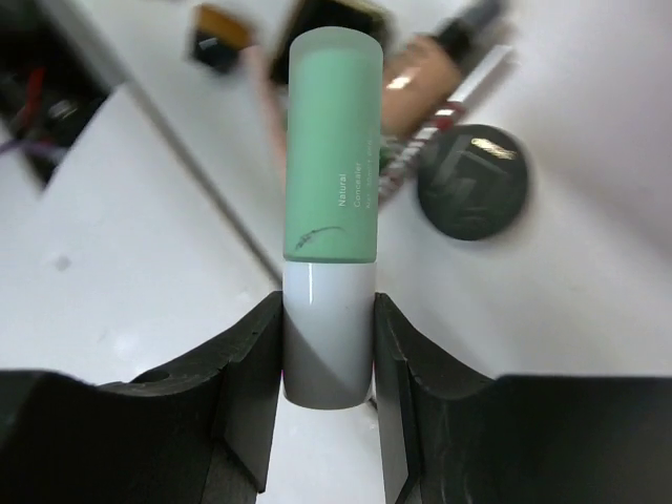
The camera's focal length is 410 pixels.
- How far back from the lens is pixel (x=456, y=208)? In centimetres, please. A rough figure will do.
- The camera is 22 centimetres from pixel (x=456, y=208).
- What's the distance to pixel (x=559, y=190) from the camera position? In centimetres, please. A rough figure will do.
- The camera is 23 centimetres from pixel (x=559, y=190).
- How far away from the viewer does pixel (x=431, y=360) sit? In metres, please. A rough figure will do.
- I'd estimate 0.08 metres.
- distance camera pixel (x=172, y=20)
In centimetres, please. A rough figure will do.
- The camera is 30 centimetres from pixel (x=172, y=20).
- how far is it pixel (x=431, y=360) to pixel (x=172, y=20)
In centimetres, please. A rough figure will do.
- Somewhere around 33 centimetres.
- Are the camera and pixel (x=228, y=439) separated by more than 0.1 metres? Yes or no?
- no
